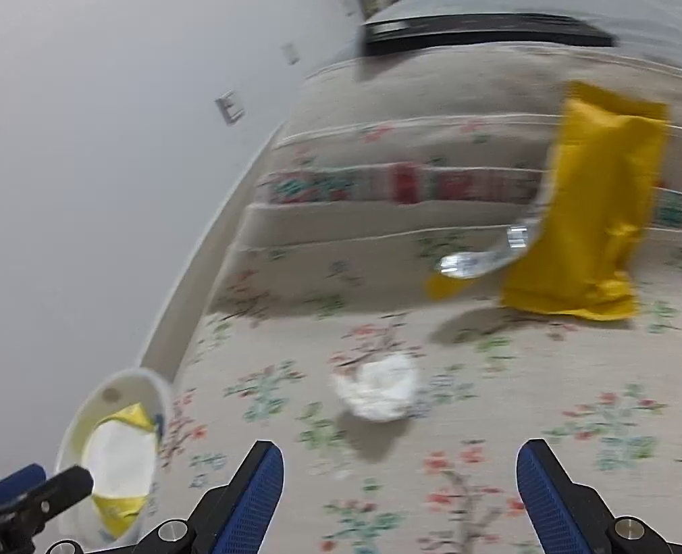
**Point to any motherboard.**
no motherboard in this image

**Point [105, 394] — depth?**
37.2cm

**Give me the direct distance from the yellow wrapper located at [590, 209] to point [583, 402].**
9.4cm

